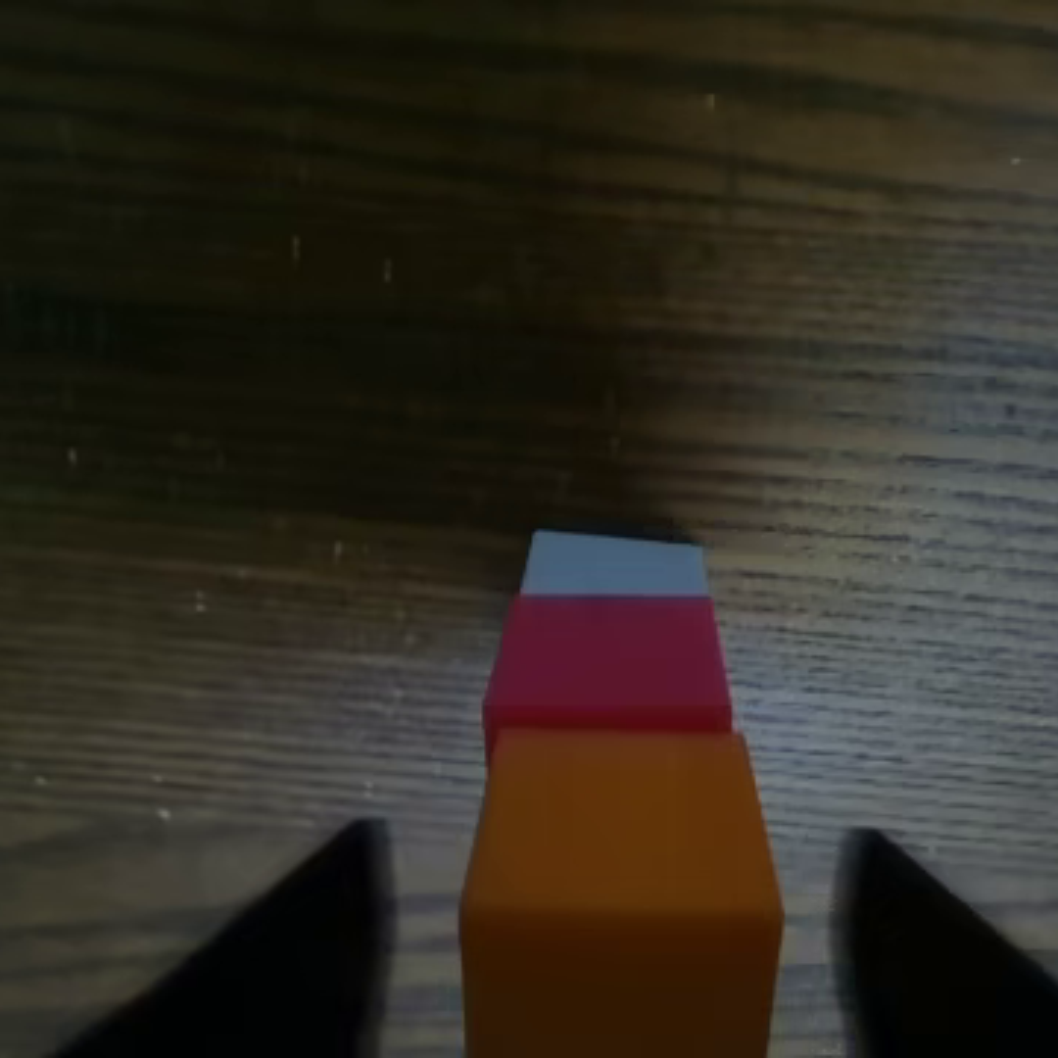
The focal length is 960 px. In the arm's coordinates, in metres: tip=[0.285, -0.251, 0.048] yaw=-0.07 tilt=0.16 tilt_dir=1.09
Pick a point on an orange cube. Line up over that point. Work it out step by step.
Orange cube: at (621, 900)
Going straight down, the gripper lands at: (601, 884)
Error right in the image ≈ 0.001 m
Error up in the image ≈ 0.012 m
Image right, in the arm's axes = (cos(yaw), sin(yaw)) = (cos(-0.07), sin(-0.07)) = (0.998, -0.070)
Image up, in the arm's axes = (-sin(yaw), cos(yaw)) = (0.070, 0.998)
Move = error right · image right + error up · image up = 0.001 · (0.998, -0.070) + 0.012 · (0.070, 0.998) = (0.002, 0.012) m
New position = tip + move = (0.285, -0.251) + (0.002, 0.012) = (0.287, -0.239) m
Distance to move = √(0.002² + 0.012²) = 0.012 m
Lined up before moving (within 0.02 m)? 0.012 < 0.02, so yes
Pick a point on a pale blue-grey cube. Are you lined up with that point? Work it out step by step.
Pale blue-grey cube: at (618, 565)
Going straight down, the gripper lands at: (601, 884)
Error right in the image ≈ 0.003 m
Error up in the image ≈ 0.015 m
Image right, in the arm's axes = (cos(yaw), sin(yaw)) = (cos(-0.07), sin(-0.07)) = (0.998, -0.070)
Image up, in the arm's axes = (-sin(yaw), cos(yaw)) = (0.070, 0.998)
Move = error right · image right + error up · image up = 0.003 · (0.998, -0.070) + 0.015 · (0.070, 0.998) = (0.004, 0.015) m
New position = tip + move = (0.285, -0.251) + (0.004, 0.015) = (0.289, -0.236) m
Distance to move = √(0.004² + 0.015²) = 0.016 m
Lined up (within 0.02 m)? 0.016 < 0.02, so yes
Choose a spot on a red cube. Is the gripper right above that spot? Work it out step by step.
Red cube: at (606, 662)
Going straight down, the gripper lands at: (601, 884)
Error right in the image ≈ 0.001 m
Error up in the image ≈ 0.016 m
Image right, in the arm's axes = (cos(yaw), sin(yaw)) = (cos(-0.07), sin(-0.07)) = (0.998, -0.070)
Image up, in the arm's axes = (-sin(yaw), cos(yaw)) = (0.070, 0.998)
Move = error right · image right + error up · image up = 0.001 · (0.998, -0.070) + 0.016 · (0.070, 0.998) = (0.002, 0.016) m
New position = tip + move = (0.285, -0.251) + (0.002, 0.016) = (0.287, -0.235) m
Distance to move = √(0.002² + 0.016²) = 0.016 m
Lined up (within 0.02 m)? 0.016 < 0.02, so yes
